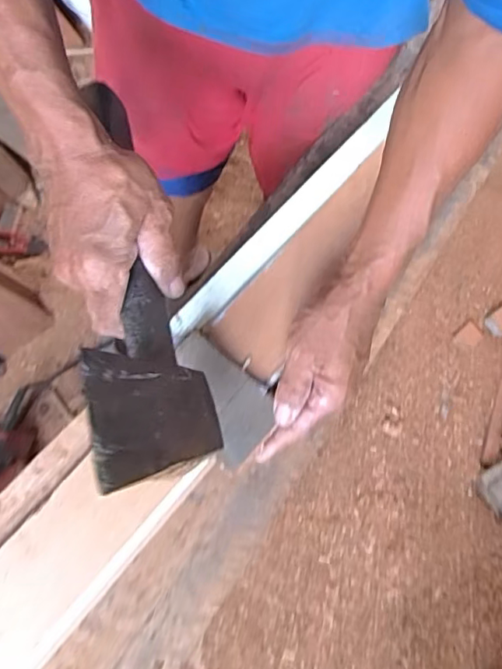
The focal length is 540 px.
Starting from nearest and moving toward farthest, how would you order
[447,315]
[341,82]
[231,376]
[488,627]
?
[231,376], [341,82], [488,627], [447,315]

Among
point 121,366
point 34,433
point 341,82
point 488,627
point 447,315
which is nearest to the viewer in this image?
point 121,366

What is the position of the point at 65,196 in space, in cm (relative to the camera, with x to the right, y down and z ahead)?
(-12.0, -9.6, 36.5)

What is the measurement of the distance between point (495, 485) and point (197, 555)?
1.236ft

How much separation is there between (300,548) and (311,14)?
24.52 inches

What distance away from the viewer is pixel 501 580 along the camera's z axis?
2.188 ft

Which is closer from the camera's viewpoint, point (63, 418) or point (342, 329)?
point (342, 329)

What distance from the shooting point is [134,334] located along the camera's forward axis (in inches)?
14.96

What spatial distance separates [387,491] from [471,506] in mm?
104

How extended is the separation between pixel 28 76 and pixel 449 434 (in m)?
0.62

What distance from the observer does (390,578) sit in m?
0.70

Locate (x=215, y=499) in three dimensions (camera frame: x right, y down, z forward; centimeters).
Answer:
(-2.3, 12.5, 49.7)

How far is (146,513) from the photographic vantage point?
1.490 feet

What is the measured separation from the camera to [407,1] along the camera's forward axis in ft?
1.39

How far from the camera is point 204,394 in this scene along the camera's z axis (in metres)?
0.39

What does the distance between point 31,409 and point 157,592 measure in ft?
2.28

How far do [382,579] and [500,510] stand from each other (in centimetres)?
16.1

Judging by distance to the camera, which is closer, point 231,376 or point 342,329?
point 342,329

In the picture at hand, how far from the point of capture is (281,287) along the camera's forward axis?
1.580ft

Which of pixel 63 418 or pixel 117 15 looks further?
pixel 63 418

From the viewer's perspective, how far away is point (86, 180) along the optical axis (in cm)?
36.0

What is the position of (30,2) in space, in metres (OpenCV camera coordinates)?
(-0.143, -0.217, 0.334)

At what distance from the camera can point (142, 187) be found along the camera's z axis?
0.37 meters
